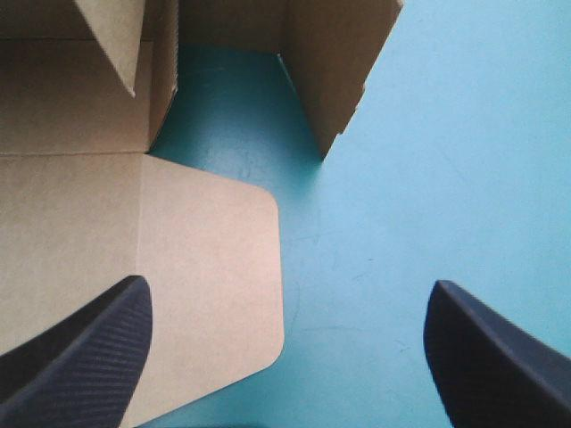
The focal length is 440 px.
The range from the camera to point 174,295 is 293 mm.
Seen from the camera, point 246,252 lies at a depth of 309 mm.
The camera depth at point 234,316 is 293 mm.
As the crow flies, point 260,221 to point 234,316 is 68 mm.
The range from the camera to point 200,334 is 287 mm.
